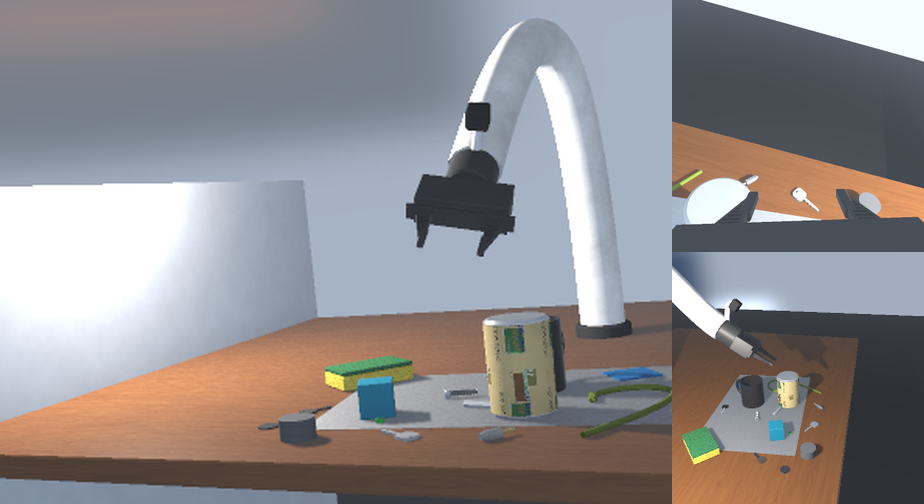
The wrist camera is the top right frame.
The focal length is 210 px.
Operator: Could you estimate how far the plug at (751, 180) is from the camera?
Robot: Estimated at 38.0 cm.
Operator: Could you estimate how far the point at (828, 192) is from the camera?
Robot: Estimated at 40.8 cm.
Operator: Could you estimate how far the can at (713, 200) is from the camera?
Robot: Estimated at 23.4 cm.
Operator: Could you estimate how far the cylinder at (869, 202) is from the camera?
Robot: Estimated at 38.2 cm.
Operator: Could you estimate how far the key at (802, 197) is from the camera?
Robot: Estimated at 38.4 cm.
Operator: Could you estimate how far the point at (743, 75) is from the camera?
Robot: Estimated at 232.9 cm.
